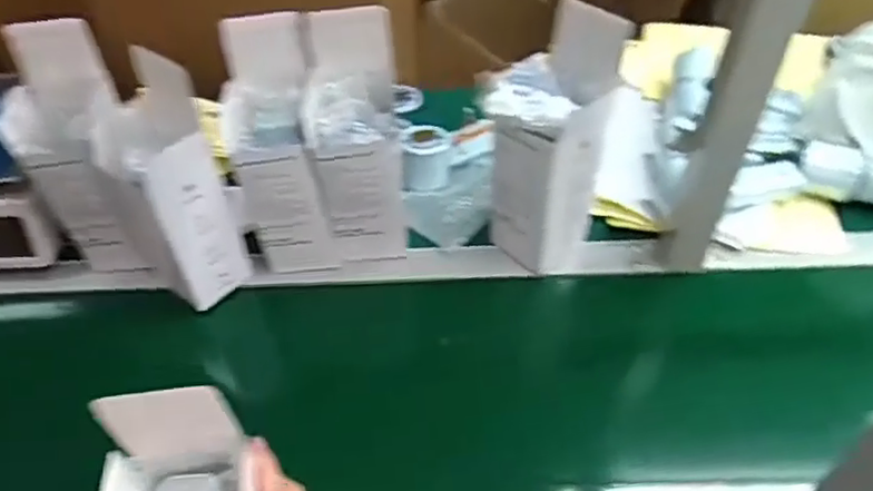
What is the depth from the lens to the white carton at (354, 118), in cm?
68.5
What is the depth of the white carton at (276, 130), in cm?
68.4
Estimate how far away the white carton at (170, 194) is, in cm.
66.9
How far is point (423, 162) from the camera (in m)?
0.775
